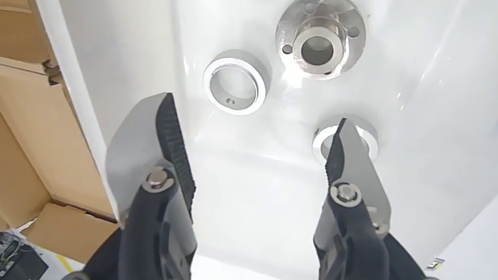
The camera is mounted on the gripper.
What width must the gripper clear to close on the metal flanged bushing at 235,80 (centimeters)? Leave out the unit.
5.0
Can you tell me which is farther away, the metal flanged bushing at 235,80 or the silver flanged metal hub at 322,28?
metal flanged bushing
